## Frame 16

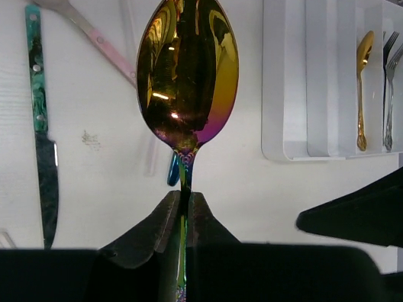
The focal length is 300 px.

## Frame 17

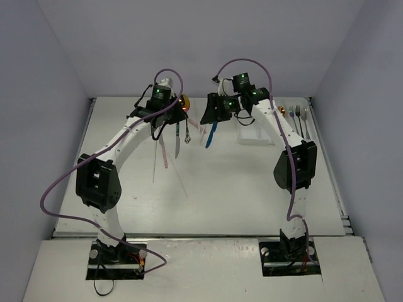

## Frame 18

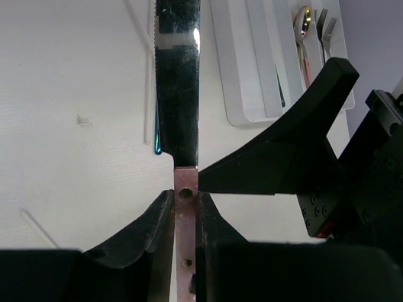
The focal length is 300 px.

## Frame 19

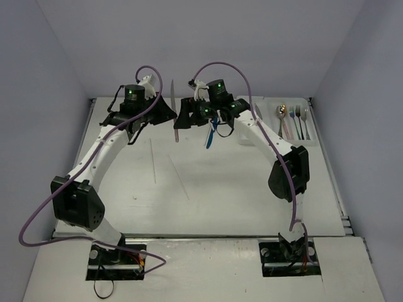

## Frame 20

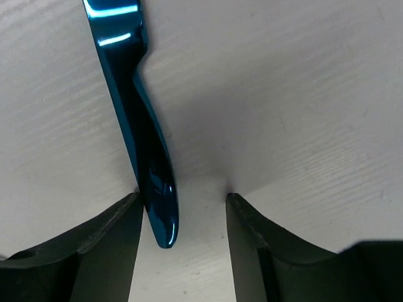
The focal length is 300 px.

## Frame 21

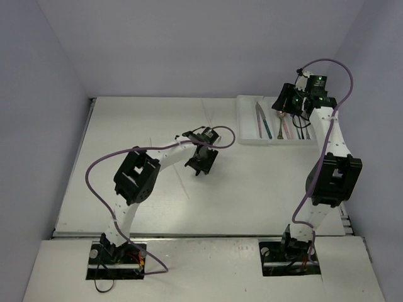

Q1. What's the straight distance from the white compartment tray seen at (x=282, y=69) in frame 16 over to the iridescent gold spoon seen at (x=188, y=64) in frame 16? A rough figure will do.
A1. 306 millimeters

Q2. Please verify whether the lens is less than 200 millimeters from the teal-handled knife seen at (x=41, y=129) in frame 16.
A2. Nope

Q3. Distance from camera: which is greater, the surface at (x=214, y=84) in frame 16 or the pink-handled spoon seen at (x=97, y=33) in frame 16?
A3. The pink-handled spoon seen at (x=97, y=33) in frame 16

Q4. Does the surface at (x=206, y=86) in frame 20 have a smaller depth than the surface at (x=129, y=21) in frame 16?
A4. Yep

